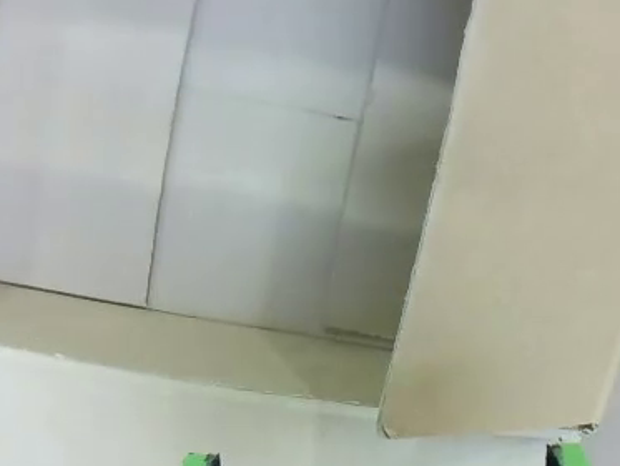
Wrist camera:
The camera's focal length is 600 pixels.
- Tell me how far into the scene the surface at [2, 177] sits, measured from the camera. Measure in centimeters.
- Roughly 32 centimetres.
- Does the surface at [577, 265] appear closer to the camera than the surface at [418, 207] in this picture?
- Yes
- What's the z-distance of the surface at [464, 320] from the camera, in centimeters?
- Somewhere near 20 centimetres.
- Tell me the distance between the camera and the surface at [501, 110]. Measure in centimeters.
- Looks like 18 centimetres.
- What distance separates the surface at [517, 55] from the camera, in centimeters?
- The depth is 18 centimetres.
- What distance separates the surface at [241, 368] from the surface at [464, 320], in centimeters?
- Best guess: 11 centimetres.
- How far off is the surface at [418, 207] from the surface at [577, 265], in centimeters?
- That's roughly 13 centimetres.
